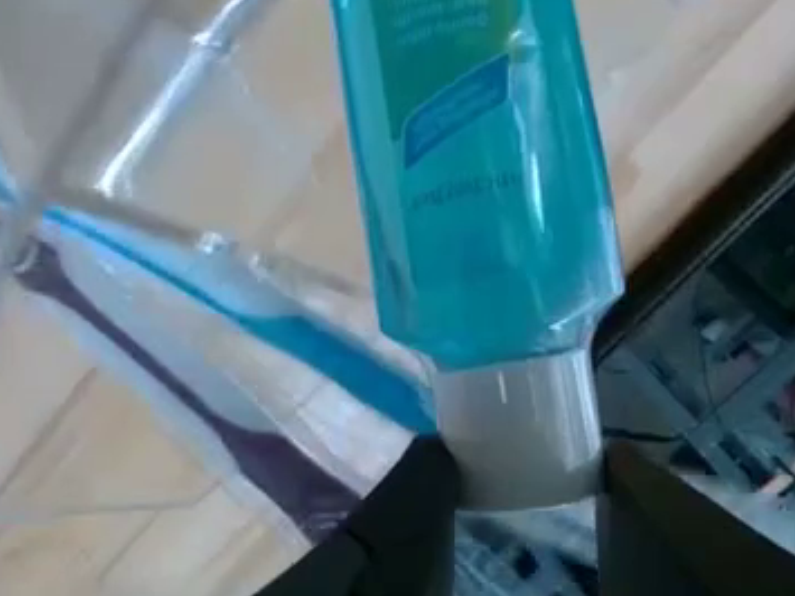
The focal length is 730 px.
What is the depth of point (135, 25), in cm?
14.6
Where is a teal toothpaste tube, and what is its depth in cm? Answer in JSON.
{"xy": [466, 151], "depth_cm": 8.9}
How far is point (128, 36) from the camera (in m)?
0.147
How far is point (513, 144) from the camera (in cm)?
8.8
